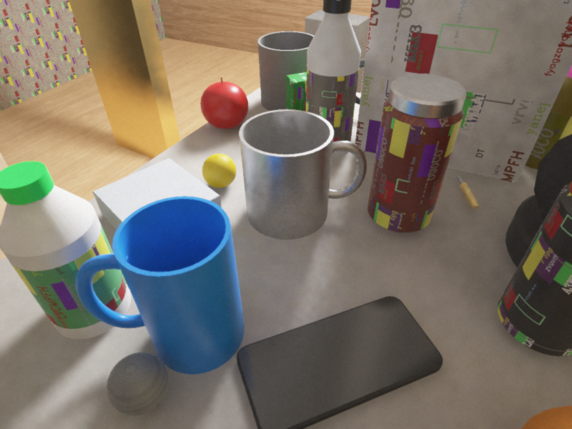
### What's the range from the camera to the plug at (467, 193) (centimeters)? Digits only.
44.3

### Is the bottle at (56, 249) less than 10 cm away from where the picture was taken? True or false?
false

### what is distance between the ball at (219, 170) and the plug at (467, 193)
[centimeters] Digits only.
28.1

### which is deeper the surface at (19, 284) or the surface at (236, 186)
surface at (236, 186)

